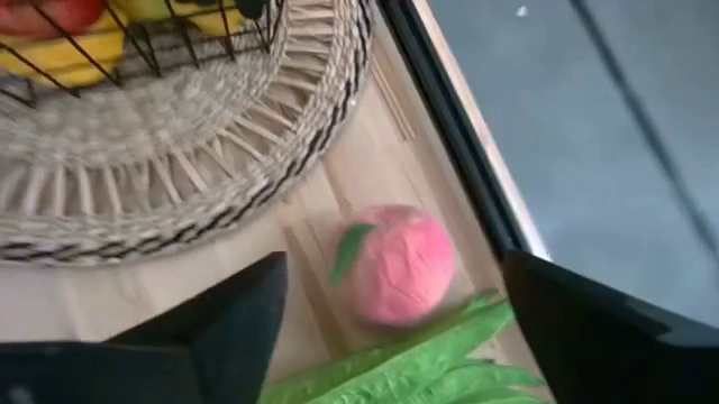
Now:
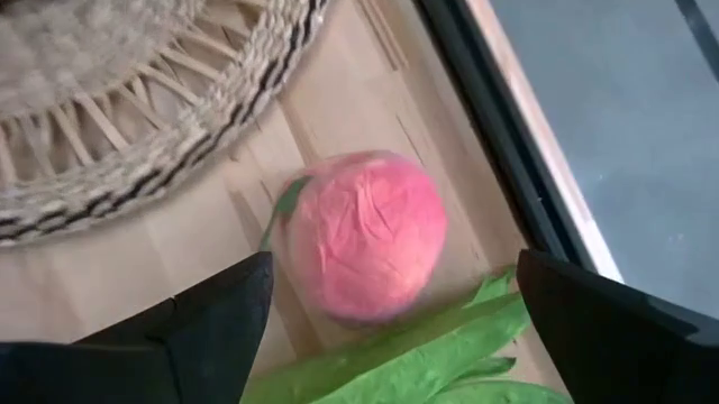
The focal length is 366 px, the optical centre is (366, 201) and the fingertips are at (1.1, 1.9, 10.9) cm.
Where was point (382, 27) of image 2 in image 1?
[396, 109]
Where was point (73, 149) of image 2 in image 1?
[166, 190]
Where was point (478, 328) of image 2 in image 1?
[473, 324]
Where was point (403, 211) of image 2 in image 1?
[433, 253]
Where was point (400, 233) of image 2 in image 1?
[431, 268]
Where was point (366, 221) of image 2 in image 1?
[412, 260]
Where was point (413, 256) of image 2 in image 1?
[437, 283]
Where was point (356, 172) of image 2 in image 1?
[404, 226]
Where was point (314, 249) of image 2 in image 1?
[377, 279]
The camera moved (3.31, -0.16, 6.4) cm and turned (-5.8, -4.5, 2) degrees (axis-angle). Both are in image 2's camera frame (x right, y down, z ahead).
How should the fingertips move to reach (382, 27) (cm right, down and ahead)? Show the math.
Match in image 1: (396, 109)
Lens distortion: small
With the camera's turn undone = (396, 109) rotated by (5.8, 4.5, -2) degrees = (423, 66)
Disparity in x = 423 − 382 = 41 px
Pixels from centre = 423 − 366 = 57 px
Depth = (focal length × move right − pixels from centre × move ahead) ÷ disparity = (366 × 3.31 − 57 × 6.4) ÷ 41 = (1211.46 − 364.8) ÷ 41 = 846.66 ÷ 41 = 20.7 cm
Right of the camera = (x − centre x) × depth ÷ focal length = (382 − 366) × 20.7 ÷ 366 = 0.9 cm
Down from the camera = (y − centre y) × depth ÷ focal length = (27 − 201) × 20.7 ÷ 366 = -9.8 cm
From the fingertips = (right, down, depth) − fingertips = (0.9, -9.8, 20.7) − (1.1, 1.9, 10.9) = (-0.2, -11.7, 9.8) cm
Would closing now pinch that exact spot? no
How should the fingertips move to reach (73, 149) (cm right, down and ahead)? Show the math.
Match in image 1: (166, 190)
Lens distortion: small
With the camera's turn undone = (166, 190) rotated by (5.8, 4.5, -2) degrees = (200, 160)
Disparity in x = 200 − 73 = 127 px
Pixels from centre = 200 − 366 = -166 px
Depth = (focal length × move right − pixels from centre × move ahead) ÷ disparity = (366 × 3.31 − (-166) × 6.4) ÷ 127 = (1211.46 − (-1062.4)) ÷ 127 = 2273.86 ÷ 127 = 17.9 cm
Right of the camera ≈ -14.6 cm
Down from the camera ≈ -2.6 cm
From the fingertips = (right, down, depth) − fingertips = (-14.6, -2.6, 17.9) − (1.1, 1.9, 10.9) = (-15.7, -4.5, 7.0) cm
Would closing now pinch that exact spot? no
